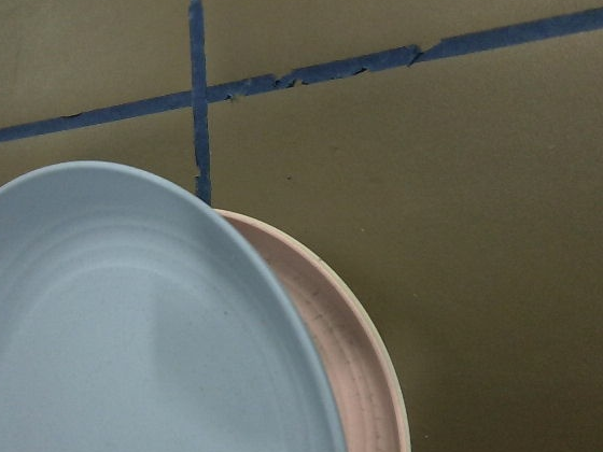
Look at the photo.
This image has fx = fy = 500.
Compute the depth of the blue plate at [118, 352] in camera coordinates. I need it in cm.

approximately 19.6 cm

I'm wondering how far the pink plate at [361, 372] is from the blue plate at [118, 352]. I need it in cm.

approximately 11.1 cm

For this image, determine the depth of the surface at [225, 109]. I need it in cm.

approximately 29.1 cm

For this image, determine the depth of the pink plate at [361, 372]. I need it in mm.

approximately 238 mm

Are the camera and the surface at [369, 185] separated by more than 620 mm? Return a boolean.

false

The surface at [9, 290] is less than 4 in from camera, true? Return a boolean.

false

